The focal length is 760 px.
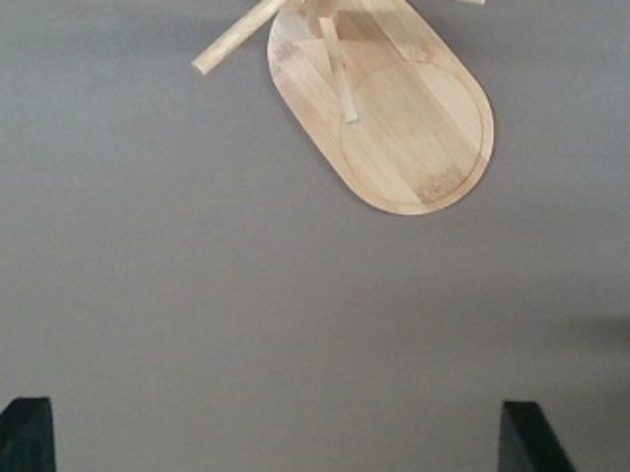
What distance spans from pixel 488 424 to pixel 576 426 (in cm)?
7.6

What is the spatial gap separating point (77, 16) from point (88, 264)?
8.22 inches

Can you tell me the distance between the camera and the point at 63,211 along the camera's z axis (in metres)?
0.64

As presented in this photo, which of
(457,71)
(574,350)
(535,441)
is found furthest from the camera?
(574,350)

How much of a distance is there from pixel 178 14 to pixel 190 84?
0.06 meters

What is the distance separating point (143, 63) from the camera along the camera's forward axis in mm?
625

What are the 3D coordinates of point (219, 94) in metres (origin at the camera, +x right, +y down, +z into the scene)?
(-0.080, -0.119, 0.628)

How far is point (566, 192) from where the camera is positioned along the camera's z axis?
63.9 centimetres

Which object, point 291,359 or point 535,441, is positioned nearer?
point 535,441

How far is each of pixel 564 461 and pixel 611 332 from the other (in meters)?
0.57

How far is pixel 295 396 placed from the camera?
66.2cm

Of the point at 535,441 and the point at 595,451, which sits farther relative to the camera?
the point at 595,451

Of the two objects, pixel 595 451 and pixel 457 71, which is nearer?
pixel 457 71

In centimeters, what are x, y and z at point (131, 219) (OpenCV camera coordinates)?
(-15.5, -1.5, 64.2)

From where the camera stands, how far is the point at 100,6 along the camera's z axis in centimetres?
61.9

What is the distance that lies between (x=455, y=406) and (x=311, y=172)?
0.24 metres

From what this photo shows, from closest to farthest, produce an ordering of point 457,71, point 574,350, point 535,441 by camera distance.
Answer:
point 535,441 → point 457,71 → point 574,350

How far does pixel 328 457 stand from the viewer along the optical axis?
66.9 cm

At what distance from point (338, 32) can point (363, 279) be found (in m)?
0.21

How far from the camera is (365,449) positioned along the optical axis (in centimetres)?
66.8

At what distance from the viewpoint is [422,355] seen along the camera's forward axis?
65.7 cm

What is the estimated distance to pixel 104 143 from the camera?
633 mm

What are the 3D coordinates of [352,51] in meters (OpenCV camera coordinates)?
(0.031, -0.153, 0.614)
